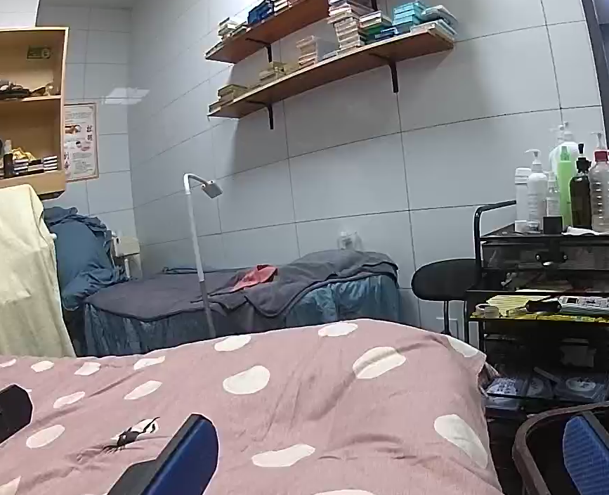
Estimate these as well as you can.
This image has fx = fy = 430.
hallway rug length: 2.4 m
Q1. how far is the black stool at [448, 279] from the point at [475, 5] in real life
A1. approximately 0.98m

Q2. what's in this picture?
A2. A tiled room with a pink white-spotted cover in the foreground, a bed with grey and blue covers against the wall, shelves of small boxes above it, and a black cart with bottles on the right.

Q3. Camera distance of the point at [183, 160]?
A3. approximately 2.60m

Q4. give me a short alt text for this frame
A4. Tiled treatment-style room with covered beds

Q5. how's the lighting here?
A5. Fairly even indoor light

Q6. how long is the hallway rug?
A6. The hallway rug is 2.4 m long.

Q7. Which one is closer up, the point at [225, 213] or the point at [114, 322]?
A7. the point at [114, 322]

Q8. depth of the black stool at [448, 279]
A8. approximately 1.28m

